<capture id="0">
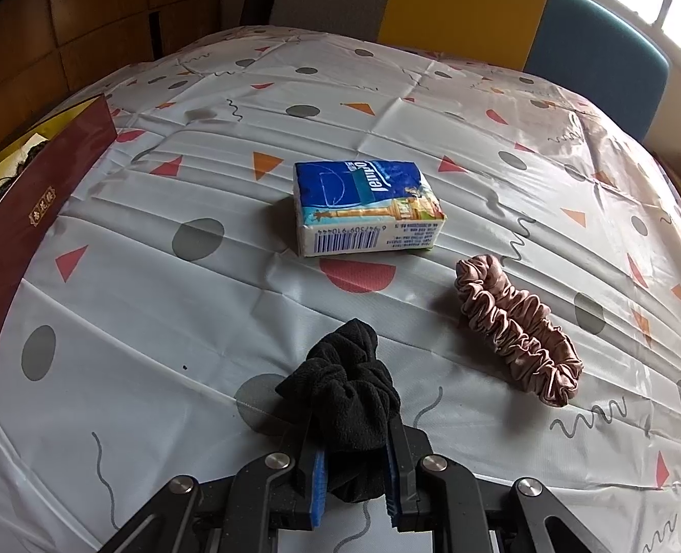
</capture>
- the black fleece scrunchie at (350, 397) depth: 8.8 cm
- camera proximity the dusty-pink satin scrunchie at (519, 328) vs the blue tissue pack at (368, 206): the dusty-pink satin scrunchie
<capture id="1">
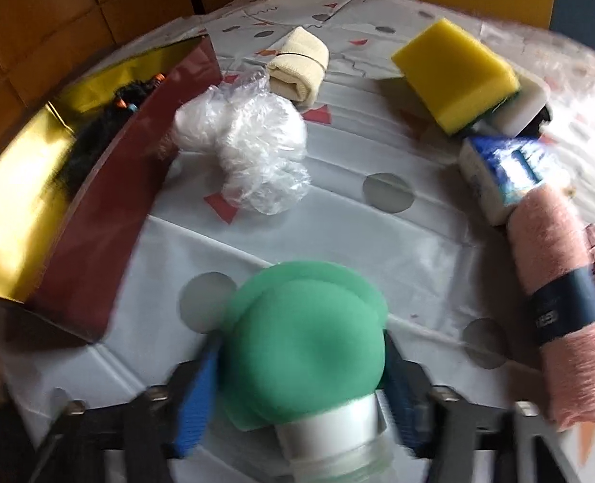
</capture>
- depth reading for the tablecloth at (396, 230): 14.6 cm
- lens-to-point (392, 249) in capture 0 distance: 16.2 cm
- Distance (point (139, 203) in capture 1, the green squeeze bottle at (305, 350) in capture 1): 13.0 cm
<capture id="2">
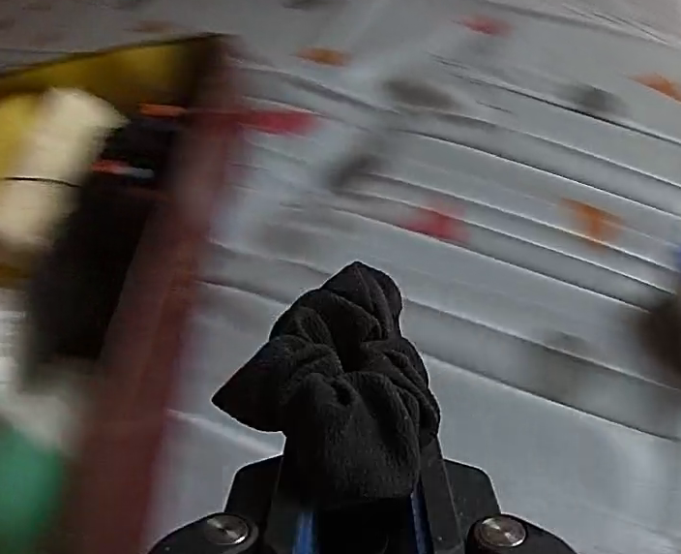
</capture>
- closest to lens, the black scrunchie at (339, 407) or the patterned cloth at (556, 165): the black scrunchie
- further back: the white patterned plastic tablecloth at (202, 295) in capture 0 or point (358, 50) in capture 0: point (358, 50) in capture 0
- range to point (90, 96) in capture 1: 27.7 cm
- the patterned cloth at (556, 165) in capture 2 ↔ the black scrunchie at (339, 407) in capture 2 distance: 22.5 cm
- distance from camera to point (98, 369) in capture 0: 10.9 cm
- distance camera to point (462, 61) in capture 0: 54.9 cm
